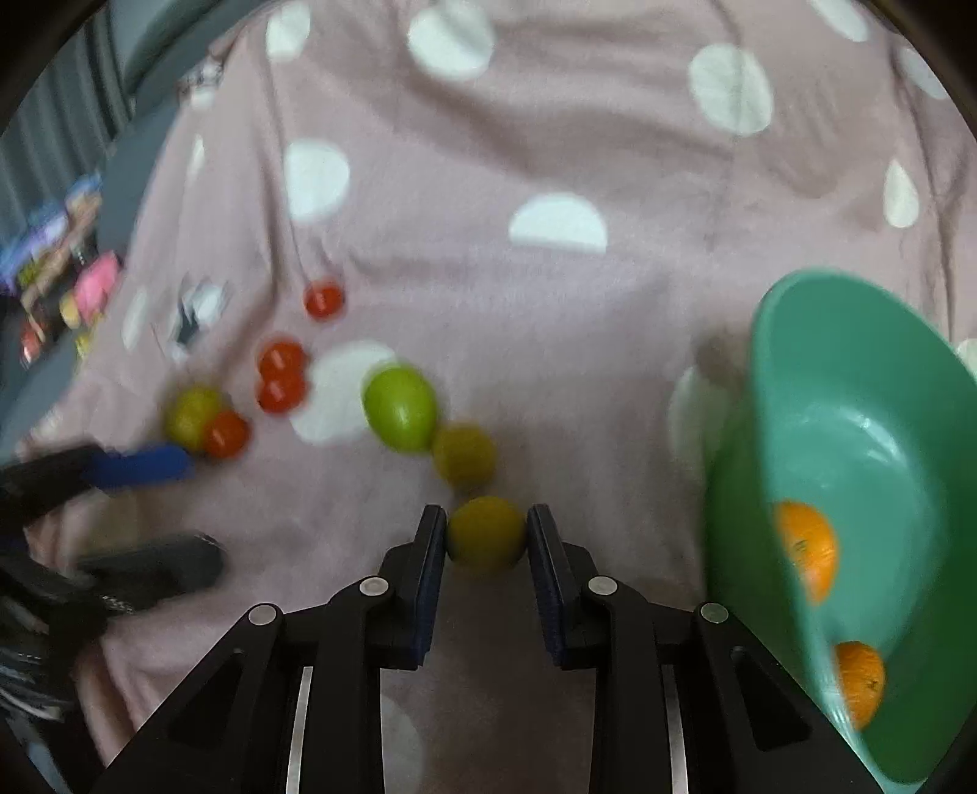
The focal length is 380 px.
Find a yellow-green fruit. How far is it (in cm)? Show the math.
Position in the image: (486, 530)
Edges: (486, 496), (486, 572)
Size in pixels = 572 − 496 = 76 px
Real size ≈ 2.3 cm
Depth = focal length × real size ÷ size in pixels = 380 × 2.3 ÷ 76 = 11.5 cm
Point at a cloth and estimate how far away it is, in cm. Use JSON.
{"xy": [554, 205], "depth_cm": 23.8}
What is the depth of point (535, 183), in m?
0.237
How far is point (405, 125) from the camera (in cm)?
22.5
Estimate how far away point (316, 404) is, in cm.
19.6
